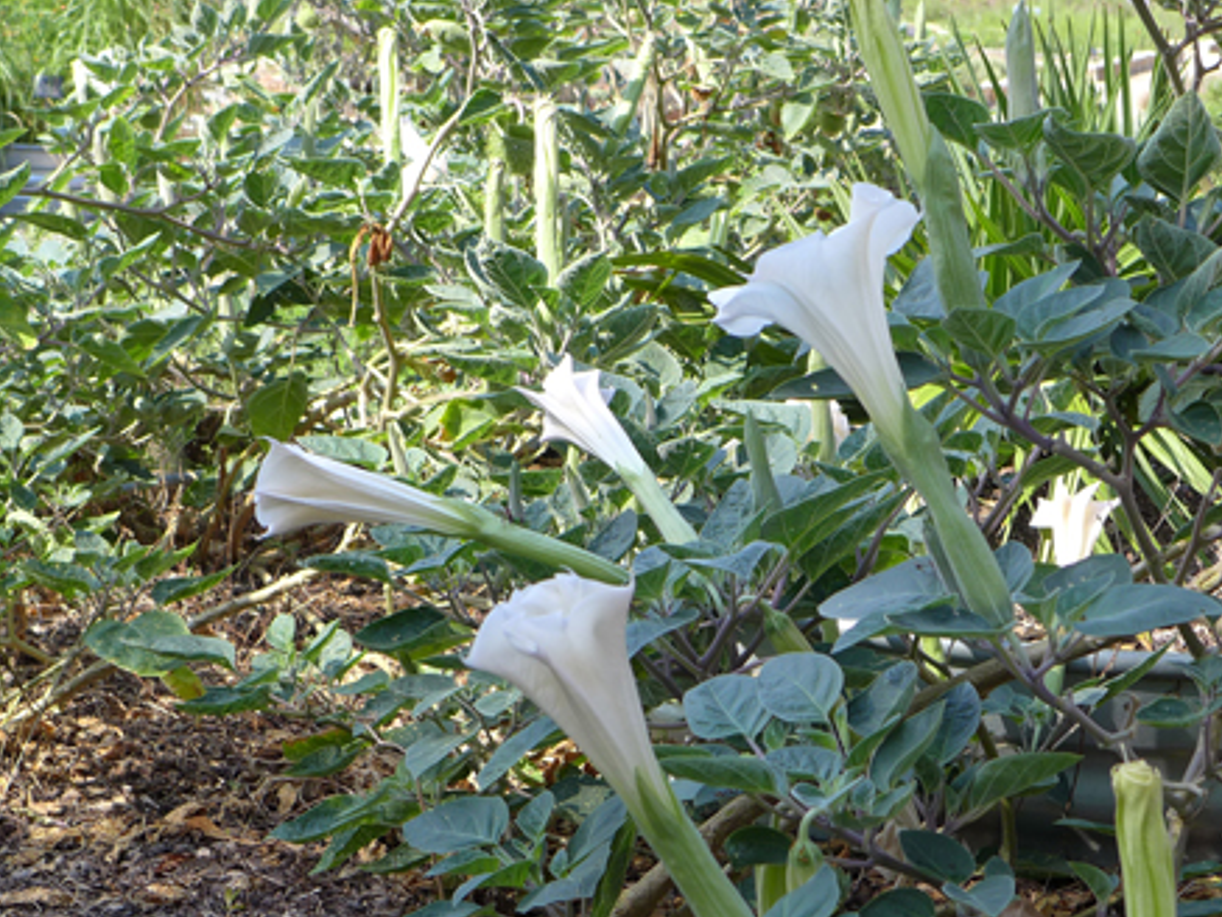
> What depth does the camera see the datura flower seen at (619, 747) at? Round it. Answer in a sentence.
The depth of the datura flower seen at (619, 747) is 89 cm.
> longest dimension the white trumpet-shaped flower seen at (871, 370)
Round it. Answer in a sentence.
From one end to the other, the white trumpet-shaped flower seen at (871, 370) is roughly 18 cm.
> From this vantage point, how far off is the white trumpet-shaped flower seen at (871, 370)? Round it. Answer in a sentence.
In this image, the depth of the white trumpet-shaped flower seen at (871, 370) is roughly 96 cm.
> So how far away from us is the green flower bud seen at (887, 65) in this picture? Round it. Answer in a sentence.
Along the camera's viewing axis, the green flower bud seen at (887, 65) is 95 cm out.
